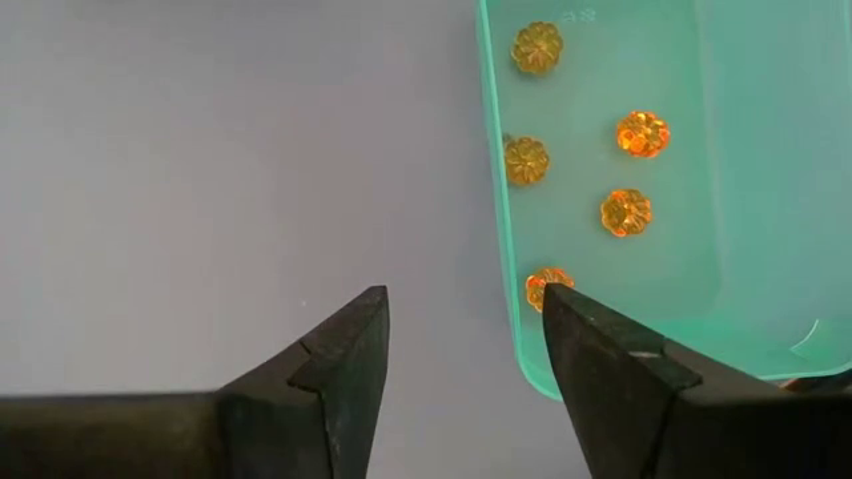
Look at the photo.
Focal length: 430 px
right shift needed to reach the teal bin @ (732, 274)? Reply YES or NO.
YES
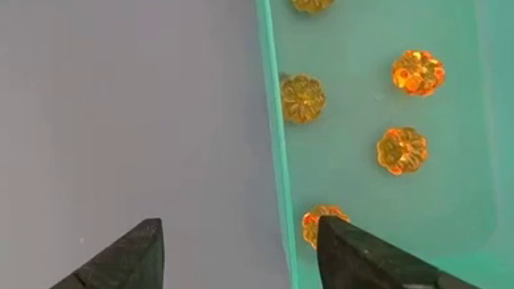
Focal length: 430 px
right shift needed to reach the teal bin @ (502, 0)? Reply YES or NO.
YES
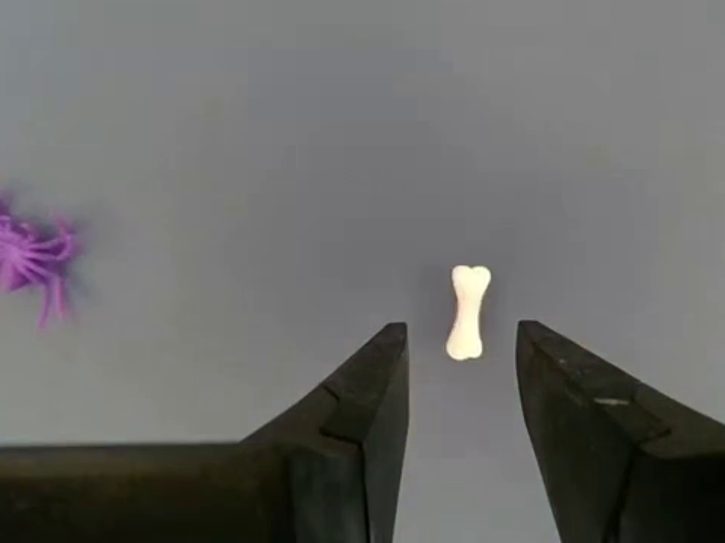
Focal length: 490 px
right shift needed to reach the purple spider @ (29, 258)? Reply YES or NO.
NO
